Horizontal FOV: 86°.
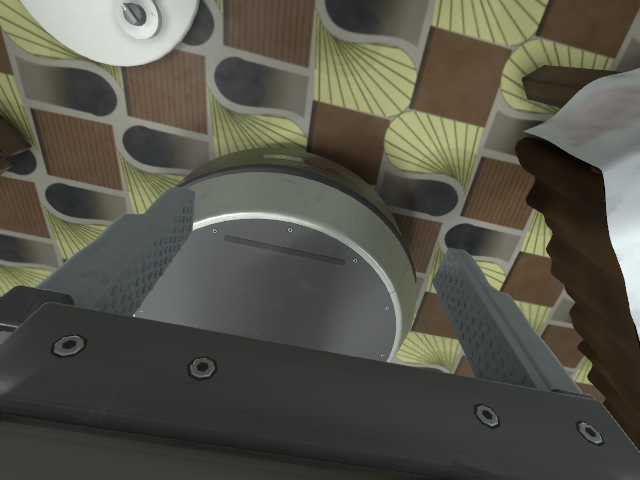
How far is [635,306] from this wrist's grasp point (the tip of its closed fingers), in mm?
405

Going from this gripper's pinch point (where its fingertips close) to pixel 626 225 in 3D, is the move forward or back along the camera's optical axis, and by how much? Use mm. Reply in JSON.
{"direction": "forward", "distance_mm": 168}

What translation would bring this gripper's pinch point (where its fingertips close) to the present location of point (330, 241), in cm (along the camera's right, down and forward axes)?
(1.5, 0.3, 36.8)

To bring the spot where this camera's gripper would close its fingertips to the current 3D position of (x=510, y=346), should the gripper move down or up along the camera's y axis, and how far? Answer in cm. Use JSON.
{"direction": "down", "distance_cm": 3.2}

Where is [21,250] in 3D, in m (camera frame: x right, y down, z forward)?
(-0.720, 0.025, 0.834)

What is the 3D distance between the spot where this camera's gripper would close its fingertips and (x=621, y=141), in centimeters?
32.0

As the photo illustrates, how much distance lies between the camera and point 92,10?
570mm

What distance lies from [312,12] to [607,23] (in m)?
0.509

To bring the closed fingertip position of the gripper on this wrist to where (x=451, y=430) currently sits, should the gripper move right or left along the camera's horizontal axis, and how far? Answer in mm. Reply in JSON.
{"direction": "right", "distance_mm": 21}

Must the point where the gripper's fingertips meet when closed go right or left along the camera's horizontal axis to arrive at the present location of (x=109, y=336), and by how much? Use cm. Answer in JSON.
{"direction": "left", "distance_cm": 3.6}

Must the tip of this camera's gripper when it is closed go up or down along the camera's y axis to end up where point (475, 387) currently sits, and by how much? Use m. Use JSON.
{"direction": "down", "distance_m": 0.029}

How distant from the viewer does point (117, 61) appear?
0.619m

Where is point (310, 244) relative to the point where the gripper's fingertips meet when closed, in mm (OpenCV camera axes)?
(-15, 7, 371)

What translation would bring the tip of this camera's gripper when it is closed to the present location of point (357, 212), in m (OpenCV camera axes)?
(0.059, -0.043, 0.396)

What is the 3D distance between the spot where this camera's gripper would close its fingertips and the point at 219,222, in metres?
0.385

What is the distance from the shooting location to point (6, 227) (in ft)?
2.636

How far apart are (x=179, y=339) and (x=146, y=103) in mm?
737

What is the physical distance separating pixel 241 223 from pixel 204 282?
0.129 metres

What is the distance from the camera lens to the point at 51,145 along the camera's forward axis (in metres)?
0.709

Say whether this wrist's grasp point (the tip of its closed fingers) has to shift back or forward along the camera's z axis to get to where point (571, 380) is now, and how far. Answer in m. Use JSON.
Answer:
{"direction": "back", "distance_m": 0.058}
